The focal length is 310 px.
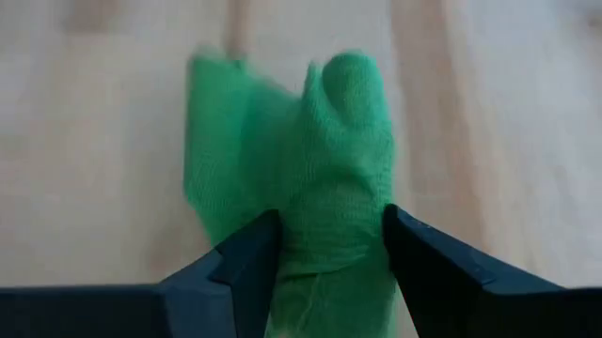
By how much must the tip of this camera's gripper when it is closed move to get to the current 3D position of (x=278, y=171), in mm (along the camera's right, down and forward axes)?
(-20, -18, 1)

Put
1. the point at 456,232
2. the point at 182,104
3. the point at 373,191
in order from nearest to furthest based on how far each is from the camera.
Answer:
the point at 373,191
the point at 456,232
the point at 182,104

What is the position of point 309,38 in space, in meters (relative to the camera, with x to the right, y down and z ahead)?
(0.002, -0.068, 0.155)

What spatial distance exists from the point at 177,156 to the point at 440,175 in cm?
11.4

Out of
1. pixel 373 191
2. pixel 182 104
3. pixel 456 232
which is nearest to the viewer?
pixel 373 191

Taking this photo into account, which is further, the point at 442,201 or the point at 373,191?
the point at 442,201

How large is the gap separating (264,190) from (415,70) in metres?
0.094

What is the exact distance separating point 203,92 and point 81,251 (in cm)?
8.0

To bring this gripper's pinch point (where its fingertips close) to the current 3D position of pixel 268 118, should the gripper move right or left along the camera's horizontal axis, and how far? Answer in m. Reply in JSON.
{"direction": "left", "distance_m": 0.025}

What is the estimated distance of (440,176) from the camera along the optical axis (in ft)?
0.416

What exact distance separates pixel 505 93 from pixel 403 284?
108mm

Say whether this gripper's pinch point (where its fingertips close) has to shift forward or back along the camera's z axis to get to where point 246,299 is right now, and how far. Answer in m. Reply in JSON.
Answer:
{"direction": "back", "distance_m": 0.040}

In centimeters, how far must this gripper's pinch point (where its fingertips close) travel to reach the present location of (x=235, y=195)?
3.9

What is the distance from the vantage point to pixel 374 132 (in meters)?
0.106

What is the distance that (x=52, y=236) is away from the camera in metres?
0.122

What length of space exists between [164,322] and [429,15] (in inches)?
7.04

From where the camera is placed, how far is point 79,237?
0.122m

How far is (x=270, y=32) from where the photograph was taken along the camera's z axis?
157mm

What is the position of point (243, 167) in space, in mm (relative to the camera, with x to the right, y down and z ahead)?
(-24, -1, 117)

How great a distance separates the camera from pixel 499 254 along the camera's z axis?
0.119m

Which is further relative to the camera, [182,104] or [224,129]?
[182,104]

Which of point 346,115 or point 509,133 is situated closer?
point 346,115

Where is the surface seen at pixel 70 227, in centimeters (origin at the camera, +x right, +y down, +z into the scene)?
(-9.6, 2.3, 12.3)

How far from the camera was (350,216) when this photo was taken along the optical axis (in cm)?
9.9

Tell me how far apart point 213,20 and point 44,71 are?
0.088 m

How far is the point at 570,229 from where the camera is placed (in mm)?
120

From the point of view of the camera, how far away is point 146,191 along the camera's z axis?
0.127m
